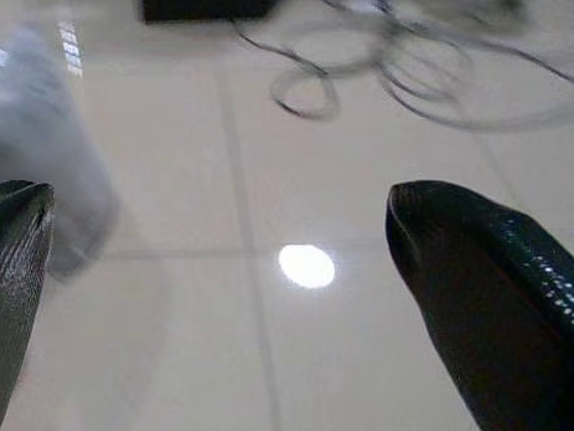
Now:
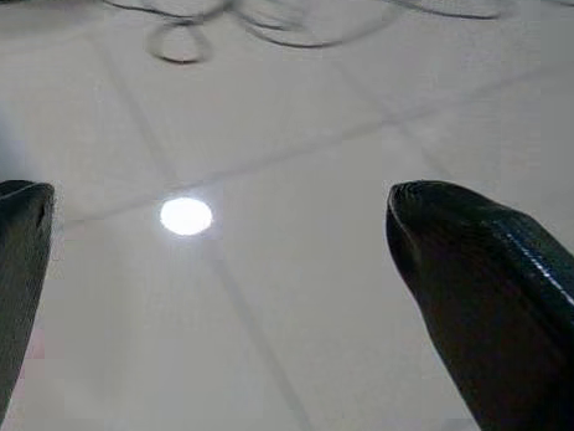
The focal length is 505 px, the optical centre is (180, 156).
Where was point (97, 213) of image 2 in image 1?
[163, 252]
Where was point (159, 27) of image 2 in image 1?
[291, 74]
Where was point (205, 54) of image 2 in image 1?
[331, 110]
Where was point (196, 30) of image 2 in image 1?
[329, 83]
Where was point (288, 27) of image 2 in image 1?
[438, 98]
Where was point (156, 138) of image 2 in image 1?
[249, 190]
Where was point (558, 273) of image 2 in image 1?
on the gripper
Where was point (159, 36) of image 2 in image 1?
[288, 83]
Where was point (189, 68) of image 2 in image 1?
[308, 123]
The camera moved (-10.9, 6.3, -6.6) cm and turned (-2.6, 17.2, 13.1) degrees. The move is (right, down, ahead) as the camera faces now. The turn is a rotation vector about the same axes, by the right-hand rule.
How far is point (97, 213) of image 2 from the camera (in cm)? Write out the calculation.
Same point in image 1: (163, 252)
Lens distortion: small
Without the rotation = (163, 252) rotated by (2.6, -17.2, -13.1) degrees = (28, 252)
Shift in x = 28 - 97 = -69 px
Pixels from centre = 28 - 180 = -152 px
Depth = (focal length * move right - pixels from centre * move ahead) / shift = (505 * (-10.9) - (-152) * (-6.6)) / (-69) = (-5504.5 - 1003.2) / (-69) = -6507.7 / (-69) = 94.3 cm
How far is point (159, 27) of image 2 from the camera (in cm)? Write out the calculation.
Same point in image 1: (291, 74)
Lens distortion: small
Without the rotation = (291, 74) rotated by (2.6, -17.2, -13.1) degrees = (115, 46)
Shift in x = 115 - 159 = -44 px
Pixels from centre = 115 - 180 = -65 px
Depth = (focal length * move right - pixels from centre * move ahead) / shift = (505 * (-10.9) - (-65) * (-6.6)) / (-44) = (-5504.5 - 429) / (-44) = -5933.5 / (-44) = 134.9 cm
